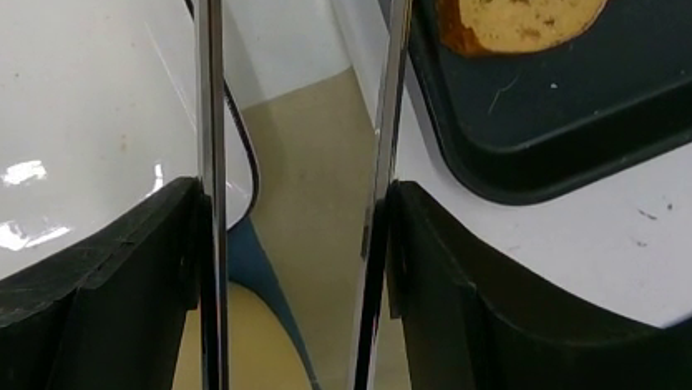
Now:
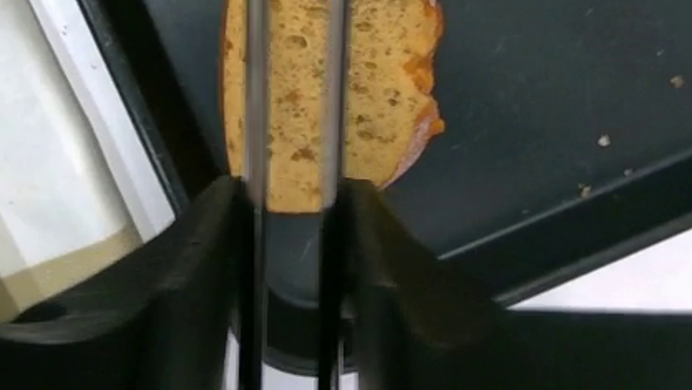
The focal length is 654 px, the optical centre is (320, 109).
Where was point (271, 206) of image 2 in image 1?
[489, 45]
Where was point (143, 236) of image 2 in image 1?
[359, 80]
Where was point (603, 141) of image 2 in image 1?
out of view
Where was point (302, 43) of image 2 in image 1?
out of view
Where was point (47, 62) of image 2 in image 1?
out of view
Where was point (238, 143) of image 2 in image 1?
out of view
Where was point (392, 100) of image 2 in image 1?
out of view
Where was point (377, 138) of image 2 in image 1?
out of view
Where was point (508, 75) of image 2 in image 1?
out of view
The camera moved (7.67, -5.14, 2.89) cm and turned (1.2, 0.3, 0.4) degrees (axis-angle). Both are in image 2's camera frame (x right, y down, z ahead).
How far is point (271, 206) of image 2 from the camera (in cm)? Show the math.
Match in image 1: (489, 45)
Lens distortion: small
With the camera's turn undone = (489, 45) rotated by (-1.2, -0.3, -0.4) degrees = (485, 58)
Disparity in x = 485 - 271 = 214 px
Pixels from centre = 485 - 320 = 165 px
Depth = (focal length × move right - pixels from centre × move ahead) / disparity = (654 × 7.67 - 165 × 2.89) / 214 = (5016.18 - 476.85) / 214 = 4539.33 / 214 = 21.2 cm
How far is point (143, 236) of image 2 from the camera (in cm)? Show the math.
Match in image 1: (359, 80)
Lens distortion: small
With the camera's turn undone = (359, 80) rotated by (-1.2, -0.3, -0.4) degrees = (355, 93)
Disparity in x = 355 - 143 = 212 px
Pixels from centre = 355 - 320 = 35 px
Depth = (focal length × move right - pixels from centre × move ahead) / disparity = (654 × 7.67 - 35 × 2.89) / 212 = (5016.18 - 101.15) / 212 = 4915.03 / 212 = 23.2 cm
